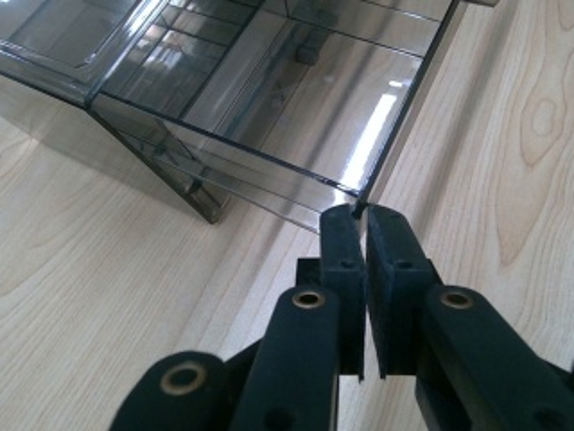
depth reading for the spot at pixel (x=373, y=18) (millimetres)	242
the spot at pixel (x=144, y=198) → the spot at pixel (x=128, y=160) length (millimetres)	70
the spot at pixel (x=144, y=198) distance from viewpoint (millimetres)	223
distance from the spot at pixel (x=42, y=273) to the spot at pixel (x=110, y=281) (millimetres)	40
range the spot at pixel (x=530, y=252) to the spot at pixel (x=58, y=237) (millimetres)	247
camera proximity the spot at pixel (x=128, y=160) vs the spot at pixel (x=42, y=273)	spot at pixel (x=128, y=160)
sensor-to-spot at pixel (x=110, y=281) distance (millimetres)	209
